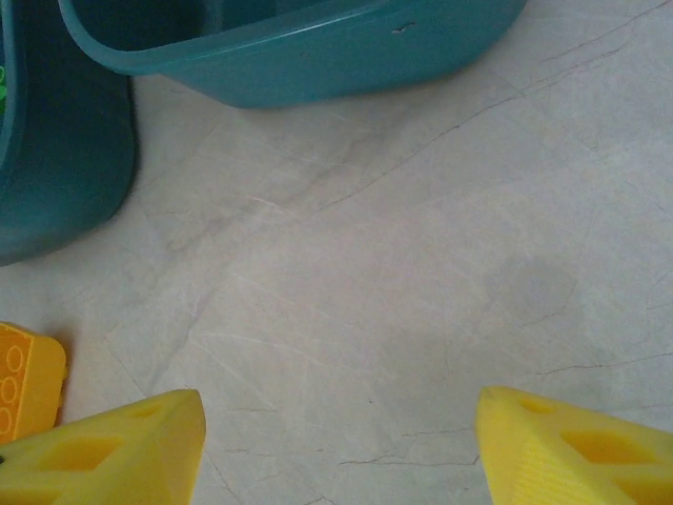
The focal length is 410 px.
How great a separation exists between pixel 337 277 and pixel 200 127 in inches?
3.99

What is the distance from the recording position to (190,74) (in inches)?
5.06

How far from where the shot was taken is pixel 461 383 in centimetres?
13.9

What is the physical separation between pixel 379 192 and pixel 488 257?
4.6 cm

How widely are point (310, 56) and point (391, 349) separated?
10.1 centimetres

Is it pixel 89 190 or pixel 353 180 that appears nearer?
pixel 353 180

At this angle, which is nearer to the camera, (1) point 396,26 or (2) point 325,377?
(1) point 396,26

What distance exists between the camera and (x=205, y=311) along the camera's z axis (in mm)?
186

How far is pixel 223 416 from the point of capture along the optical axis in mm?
178

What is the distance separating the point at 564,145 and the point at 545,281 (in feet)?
0.14

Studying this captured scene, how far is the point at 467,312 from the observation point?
0.14 meters

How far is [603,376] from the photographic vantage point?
123 mm

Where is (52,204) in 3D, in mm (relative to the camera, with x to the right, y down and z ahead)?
(-120, -21, 176)

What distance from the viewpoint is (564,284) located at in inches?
5.07

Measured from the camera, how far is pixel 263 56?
0.379ft

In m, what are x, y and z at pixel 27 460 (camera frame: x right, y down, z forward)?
(-0.046, 0.031, 0.062)

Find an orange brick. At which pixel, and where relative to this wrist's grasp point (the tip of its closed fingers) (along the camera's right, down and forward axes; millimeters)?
(26, 379), offset (-150, 26, 107)

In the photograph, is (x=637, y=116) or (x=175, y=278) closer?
(x=637, y=116)
